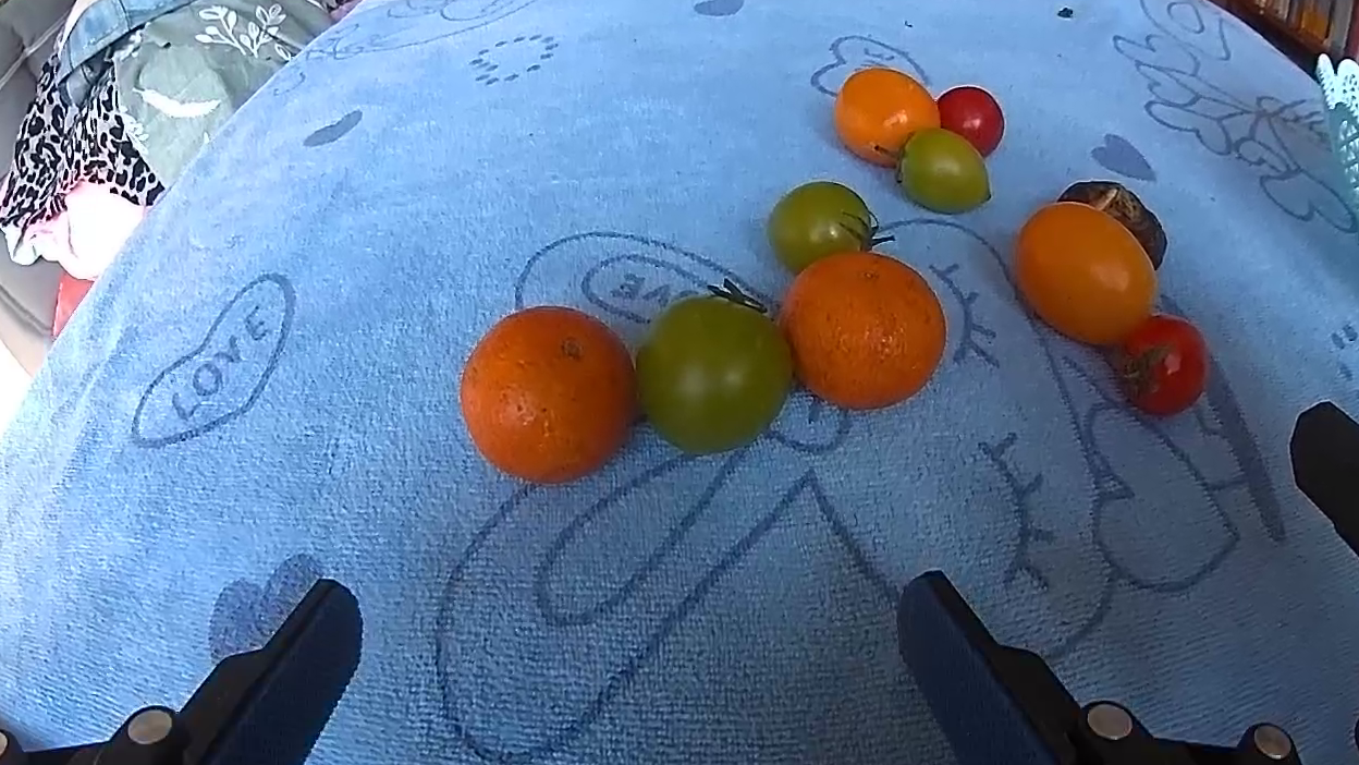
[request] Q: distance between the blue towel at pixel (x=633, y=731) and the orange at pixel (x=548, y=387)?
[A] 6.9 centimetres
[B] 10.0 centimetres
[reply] A
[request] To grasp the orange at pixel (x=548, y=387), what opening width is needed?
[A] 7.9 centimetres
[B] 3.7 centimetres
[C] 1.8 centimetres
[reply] B
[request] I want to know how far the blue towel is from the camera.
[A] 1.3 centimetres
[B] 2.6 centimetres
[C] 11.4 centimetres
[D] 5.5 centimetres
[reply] C
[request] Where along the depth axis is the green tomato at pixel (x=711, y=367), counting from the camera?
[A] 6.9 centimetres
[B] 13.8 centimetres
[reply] B
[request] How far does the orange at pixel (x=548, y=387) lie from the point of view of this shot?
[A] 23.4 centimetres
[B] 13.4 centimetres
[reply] B
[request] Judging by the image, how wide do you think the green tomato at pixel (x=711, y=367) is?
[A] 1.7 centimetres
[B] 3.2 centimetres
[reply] B
